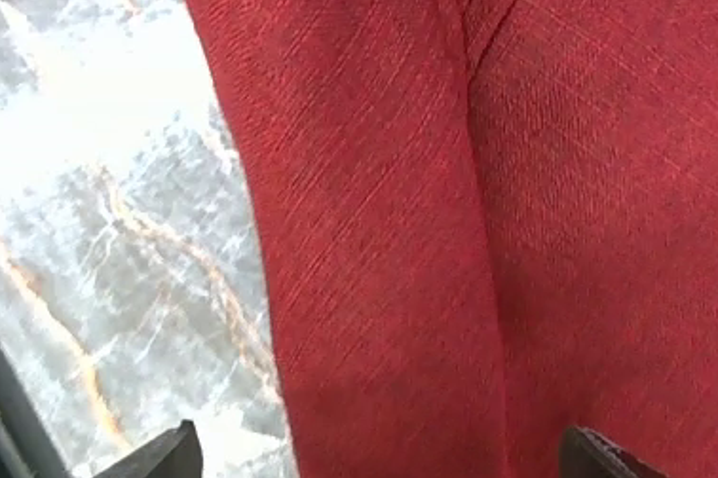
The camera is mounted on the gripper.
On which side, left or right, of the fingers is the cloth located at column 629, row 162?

right

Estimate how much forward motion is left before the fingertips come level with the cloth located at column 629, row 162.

About 7 centimetres, forward only.

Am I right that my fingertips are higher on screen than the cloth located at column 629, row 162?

No.

